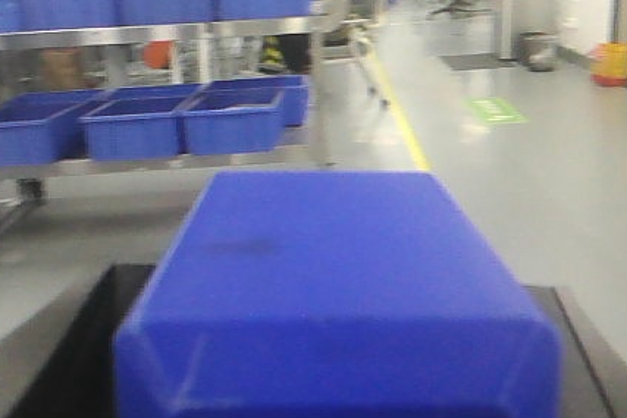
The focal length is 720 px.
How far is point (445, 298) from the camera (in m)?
0.078
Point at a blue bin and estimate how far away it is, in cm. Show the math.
Position in the image: (147, 2)
Opposite edges: (120, 3), (213, 0)
Size in the image = √((213 − 120)² + (3 − 0)²) = 93 px
Real size ≈ 30.2 cm
Depth = focal length × real size ÷ size in the image = 720 × 30.2 ÷ 93 = 233.8 cm
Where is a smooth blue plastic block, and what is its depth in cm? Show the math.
Position in the image: (329, 343)
Opposite edges: (115, 362), (558, 362)
Size in the image = 558 − 115 = 443 px
Real size ≈ 4.4 cm
Depth = focal length × real size ÷ size in the image = 720 × 4.4 ÷ 443 = 7.2 cm
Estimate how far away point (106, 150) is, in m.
2.419
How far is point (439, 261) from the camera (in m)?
0.086
